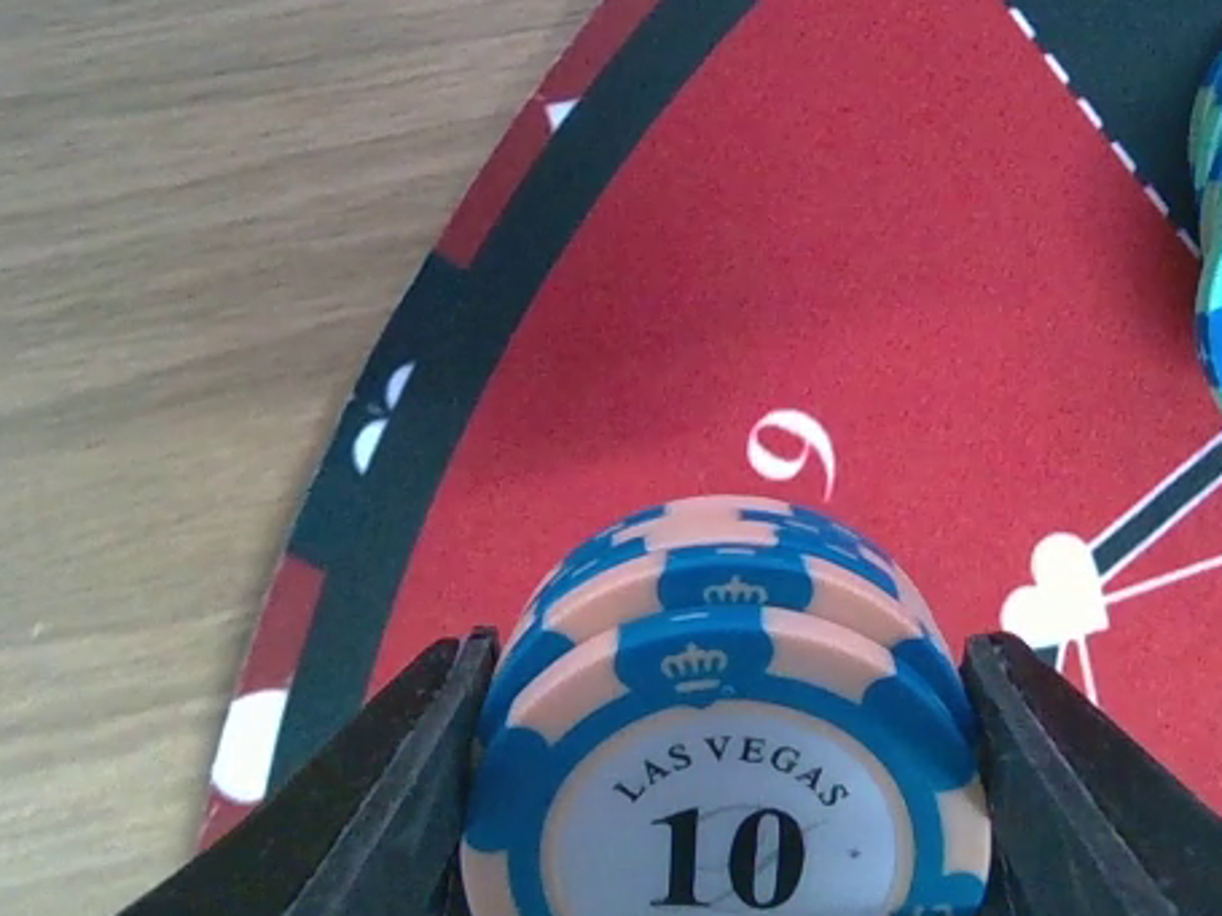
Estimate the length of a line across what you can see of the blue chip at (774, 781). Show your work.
Physical size ≈ 3.7 cm
Endpoints: (474, 781), (976, 781)
Apparent size = 976 − 474 = 502 px
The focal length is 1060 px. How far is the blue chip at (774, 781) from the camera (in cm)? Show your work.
Distance from the camera = focal length × physical size ÷ apparent size = 1060 × 3.7 ÷ 502 = 7.8 cm
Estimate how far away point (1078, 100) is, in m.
0.140
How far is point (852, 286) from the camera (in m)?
0.137
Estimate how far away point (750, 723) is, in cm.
7.5
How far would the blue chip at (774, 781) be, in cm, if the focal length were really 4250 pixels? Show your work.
Distance from the camera = focal length × physical size ÷ apparent size = 4250 × 3.7 ÷ 502 = 31.3 cm
